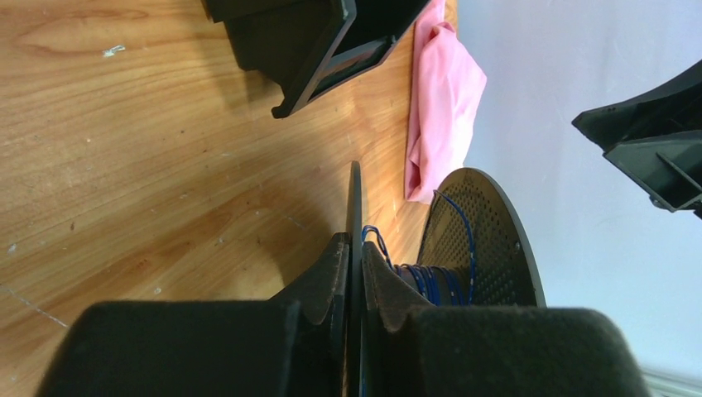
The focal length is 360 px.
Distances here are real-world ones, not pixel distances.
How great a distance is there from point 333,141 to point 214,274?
0.444 ft

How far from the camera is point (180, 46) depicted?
0.537 feet

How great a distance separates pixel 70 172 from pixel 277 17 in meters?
0.105

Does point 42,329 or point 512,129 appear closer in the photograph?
point 42,329

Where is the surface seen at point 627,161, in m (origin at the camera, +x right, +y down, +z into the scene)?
(0.198, -0.030, 0.258)

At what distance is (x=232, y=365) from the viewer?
1.21 inches

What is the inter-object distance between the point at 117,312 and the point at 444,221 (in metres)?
0.196

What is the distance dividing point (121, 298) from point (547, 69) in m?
0.654

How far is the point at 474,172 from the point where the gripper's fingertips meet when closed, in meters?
0.077

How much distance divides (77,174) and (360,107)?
0.220 meters

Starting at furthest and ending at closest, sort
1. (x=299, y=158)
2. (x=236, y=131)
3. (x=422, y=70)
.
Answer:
(x=422, y=70)
(x=299, y=158)
(x=236, y=131)

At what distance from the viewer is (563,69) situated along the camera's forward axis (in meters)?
0.574

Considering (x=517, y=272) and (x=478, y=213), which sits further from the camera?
(x=478, y=213)

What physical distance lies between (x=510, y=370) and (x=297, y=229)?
224mm

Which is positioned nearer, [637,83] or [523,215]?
[637,83]

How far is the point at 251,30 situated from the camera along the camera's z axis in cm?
17.3

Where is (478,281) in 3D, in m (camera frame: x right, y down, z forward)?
(0.056, 0.037, 0.164)

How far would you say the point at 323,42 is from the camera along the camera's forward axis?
15.2 cm

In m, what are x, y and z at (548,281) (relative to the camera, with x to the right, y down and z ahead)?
(0.396, 0.165, 0.736)

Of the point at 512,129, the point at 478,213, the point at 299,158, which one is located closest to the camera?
the point at 478,213

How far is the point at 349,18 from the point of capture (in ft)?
0.474

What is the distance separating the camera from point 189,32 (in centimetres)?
16.7

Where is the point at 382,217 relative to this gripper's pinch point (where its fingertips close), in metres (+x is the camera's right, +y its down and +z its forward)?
(0.026, -0.003, 0.215)

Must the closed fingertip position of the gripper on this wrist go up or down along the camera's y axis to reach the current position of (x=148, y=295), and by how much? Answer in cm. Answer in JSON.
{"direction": "down", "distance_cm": 2.4}

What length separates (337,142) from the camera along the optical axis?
283 millimetres

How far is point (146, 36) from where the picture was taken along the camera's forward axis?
0.150 meters

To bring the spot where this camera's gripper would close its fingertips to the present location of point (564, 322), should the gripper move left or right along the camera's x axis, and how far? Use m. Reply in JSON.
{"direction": "right", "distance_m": 0.020}
